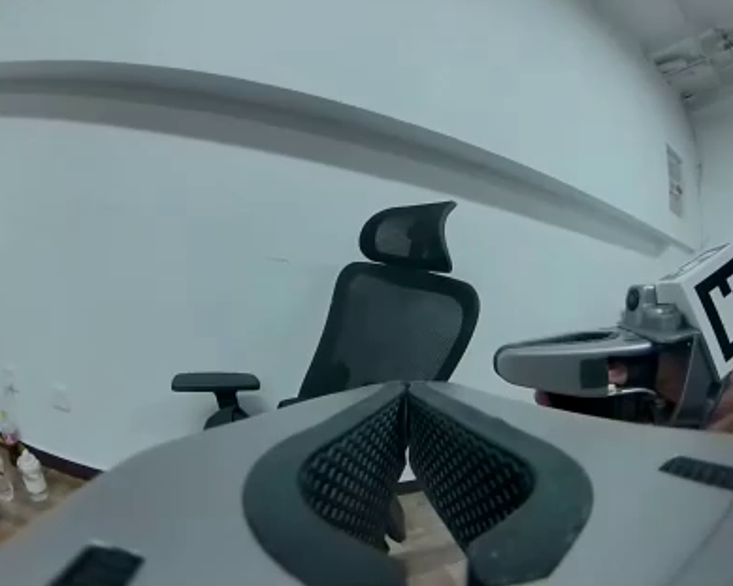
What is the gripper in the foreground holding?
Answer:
Nothing, it is empty
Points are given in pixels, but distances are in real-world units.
Please give distance of point (170, 89) from point (630, 112).
Answer:
93.4 in.
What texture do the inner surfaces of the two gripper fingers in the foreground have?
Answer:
They have a bumpy, grid-like texture of small repeated cells.
Is point (630, 112) nearer to the point the photo was taken from than point (136, 276)? Yes or no?
Answer:
No.
hey which is further back, point (549, 61) or the chair located at (402, 304)
Answer:
Point (549, 61).
how far apart point (370, 76) and the chair located at (402, 304)
Answer:
27.0 in.
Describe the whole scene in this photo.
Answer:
A black office chair with a headrest stands in front of a plain pale wall that has a long ledge running across it. A gripper fills the foreground, and another grey device with a black-and-white marker is at the right. A few bottles stand on the floor at the far left.
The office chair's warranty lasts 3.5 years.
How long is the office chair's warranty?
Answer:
3.5 years
